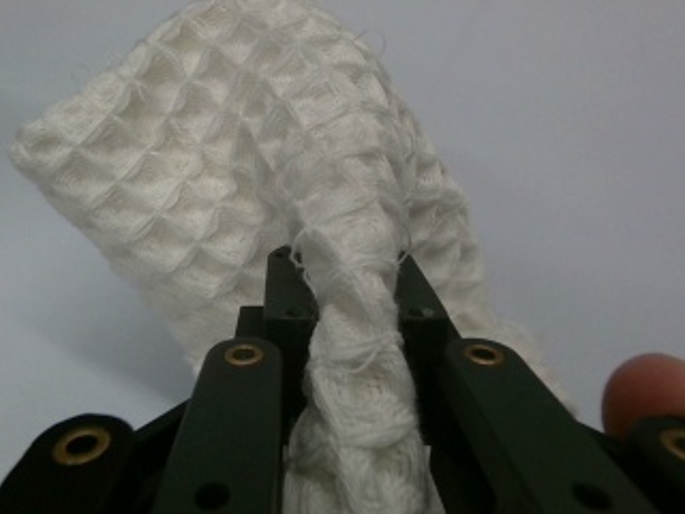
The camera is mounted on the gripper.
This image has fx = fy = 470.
[request] Need to know the nearer one: the point at (x=161, y=46) or the point at (x=525, y=202).
[reply] the point at (x=161, y=46)
[request] Depth ordering question: the point at (x=523, y=305) in front of the point at (x=287, y=354) relative to the camera? Write 1 for yes and 0 for no.
[reply] 0
[request] Compute the depth of the point at (x=538, y=95) in camera coordinates.
[reply] 21.6 centimetres
[request] Of the two, the point at (x=202, y=283) and the point at (x=330, y=193), which one is farther back?
[reply] the point at (x=202, y=283)
[request] Calculate the distance from the point at (x=523, y=305) to the point at (x=202, y=283).
[reply] 10.1 centimetres
